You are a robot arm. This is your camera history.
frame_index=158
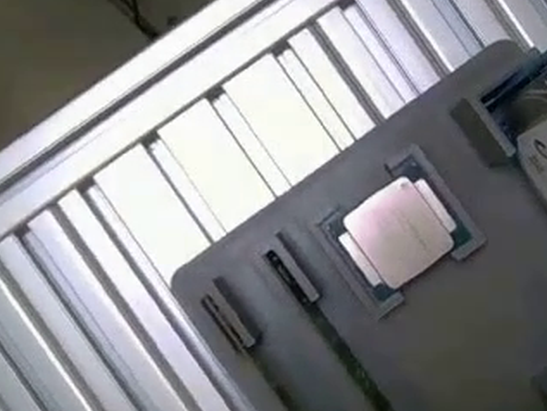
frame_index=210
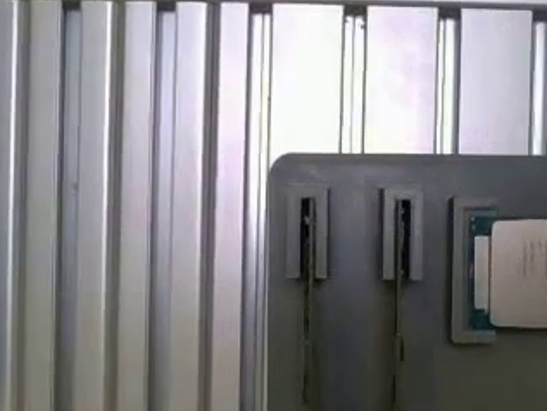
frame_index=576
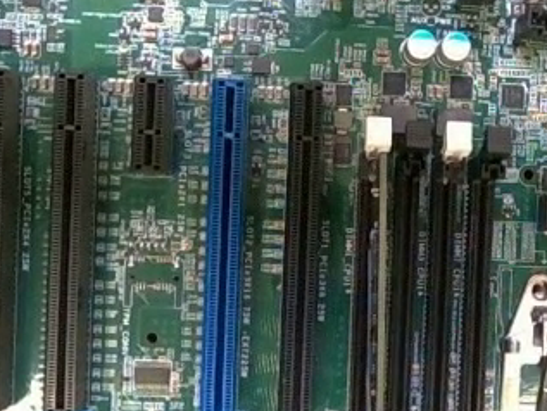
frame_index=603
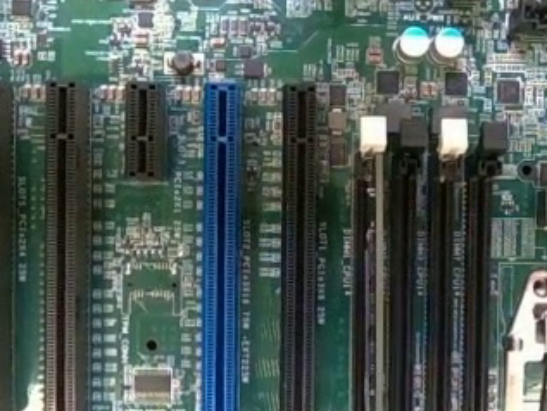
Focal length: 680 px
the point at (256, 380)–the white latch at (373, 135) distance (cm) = 7
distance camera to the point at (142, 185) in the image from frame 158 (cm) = 35
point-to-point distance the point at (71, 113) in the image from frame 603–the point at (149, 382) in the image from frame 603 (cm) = 7
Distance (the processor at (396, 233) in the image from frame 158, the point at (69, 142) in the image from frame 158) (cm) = 17
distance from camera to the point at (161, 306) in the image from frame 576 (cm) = 19
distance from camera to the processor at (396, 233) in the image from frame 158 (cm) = 31
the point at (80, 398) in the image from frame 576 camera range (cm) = 18
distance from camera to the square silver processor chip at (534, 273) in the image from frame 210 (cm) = 26
